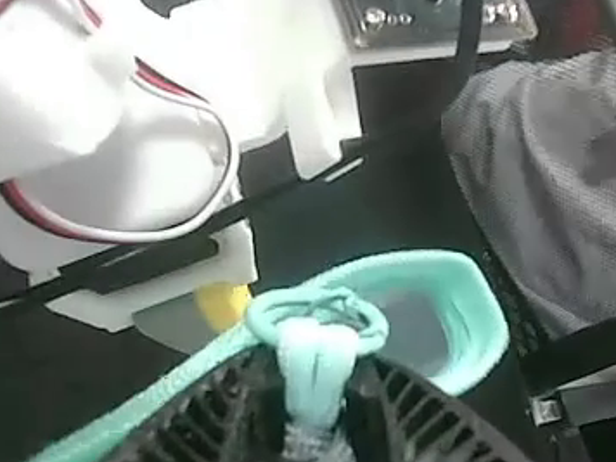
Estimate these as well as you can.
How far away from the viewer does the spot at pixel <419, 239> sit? roughly 0.575 m
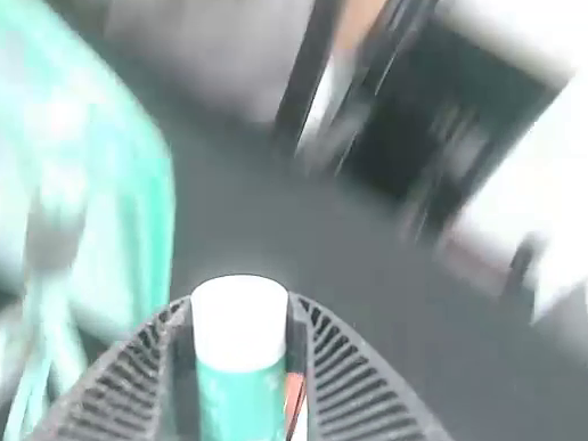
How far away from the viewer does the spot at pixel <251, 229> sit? roughly 0.414 m
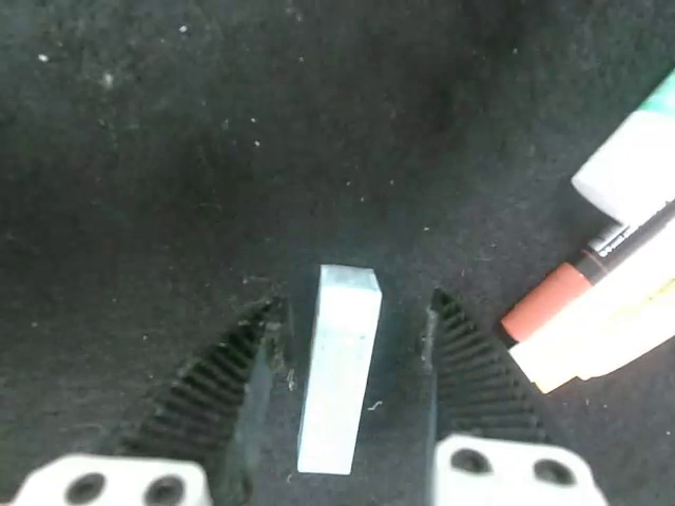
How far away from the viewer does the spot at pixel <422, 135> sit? roughly 0.125 m
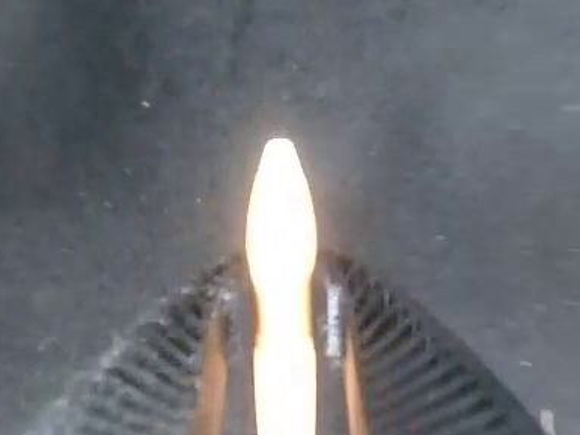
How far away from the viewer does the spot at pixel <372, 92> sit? roughly 0.143 m
